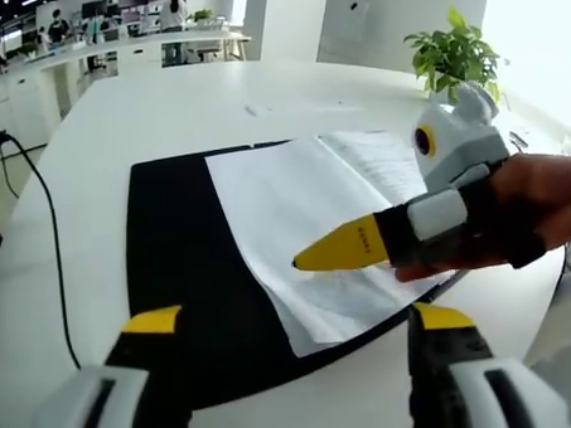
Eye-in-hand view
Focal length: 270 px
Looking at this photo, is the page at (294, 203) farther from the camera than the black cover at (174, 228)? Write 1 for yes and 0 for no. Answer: 1
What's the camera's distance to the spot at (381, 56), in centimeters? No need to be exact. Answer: 256 centimeters from the camera.
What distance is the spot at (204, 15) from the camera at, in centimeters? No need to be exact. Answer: Maybe 392 centimeters.
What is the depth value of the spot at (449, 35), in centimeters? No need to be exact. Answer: I'd say 63 centimeters.
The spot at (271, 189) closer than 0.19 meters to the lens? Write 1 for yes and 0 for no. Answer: 0
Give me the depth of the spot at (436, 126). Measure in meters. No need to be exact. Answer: It's 0.16 meters away.
